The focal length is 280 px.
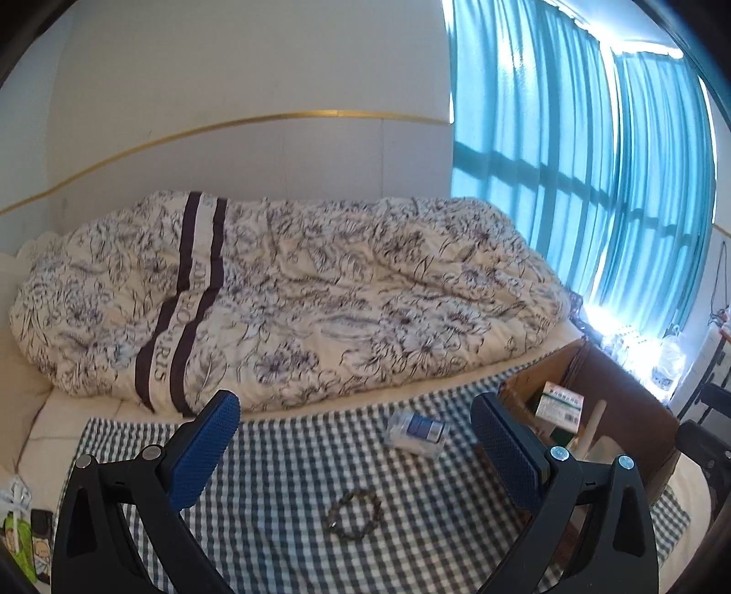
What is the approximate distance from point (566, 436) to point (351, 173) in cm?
110.0

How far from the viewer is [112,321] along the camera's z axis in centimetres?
51.4

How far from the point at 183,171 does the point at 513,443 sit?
1263 mm

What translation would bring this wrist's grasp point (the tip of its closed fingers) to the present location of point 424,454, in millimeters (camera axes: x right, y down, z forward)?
(101, 169, 231)

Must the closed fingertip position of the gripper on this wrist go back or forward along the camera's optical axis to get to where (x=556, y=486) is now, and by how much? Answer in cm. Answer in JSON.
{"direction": "back", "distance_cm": 8.1}

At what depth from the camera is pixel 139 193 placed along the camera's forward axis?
2.843 feet

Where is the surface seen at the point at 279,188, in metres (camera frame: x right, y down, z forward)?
(-0.296, -0.495, 1.015)

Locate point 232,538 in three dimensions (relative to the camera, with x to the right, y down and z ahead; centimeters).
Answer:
(-16.1, 29.6, 25.7)

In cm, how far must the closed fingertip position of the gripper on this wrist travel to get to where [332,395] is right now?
35.5

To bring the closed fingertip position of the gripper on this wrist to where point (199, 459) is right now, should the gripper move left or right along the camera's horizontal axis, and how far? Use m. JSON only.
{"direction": "left", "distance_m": 0.051}

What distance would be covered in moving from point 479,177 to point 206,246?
1.263 m

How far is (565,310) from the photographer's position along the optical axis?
555 mm

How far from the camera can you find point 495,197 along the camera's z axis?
1269 millimetres

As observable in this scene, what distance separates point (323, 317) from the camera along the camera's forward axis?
0.566 meters

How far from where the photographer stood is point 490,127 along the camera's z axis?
106.2 centimetres

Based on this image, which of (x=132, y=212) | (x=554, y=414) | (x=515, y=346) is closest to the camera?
(x=554, y=414)

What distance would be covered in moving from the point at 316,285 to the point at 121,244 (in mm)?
572

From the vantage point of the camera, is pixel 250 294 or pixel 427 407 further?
pixel 250 294

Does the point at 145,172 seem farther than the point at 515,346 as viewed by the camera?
Yes

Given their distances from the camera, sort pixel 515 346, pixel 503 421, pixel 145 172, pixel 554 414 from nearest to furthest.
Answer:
pixel 503 421 → pixel 554 414 → pixel 515 346 → pixel 145 172

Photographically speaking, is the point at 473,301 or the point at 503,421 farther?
the point at 473,301

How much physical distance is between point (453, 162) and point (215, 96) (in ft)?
3.623

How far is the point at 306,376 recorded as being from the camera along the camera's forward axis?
1.499 ft

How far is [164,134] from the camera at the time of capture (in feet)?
2.571

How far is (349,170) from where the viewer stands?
1032 millimetres

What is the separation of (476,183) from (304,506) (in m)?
1.457

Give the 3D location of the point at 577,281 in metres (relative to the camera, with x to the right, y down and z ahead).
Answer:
(1.739, -0.253, 1.680)
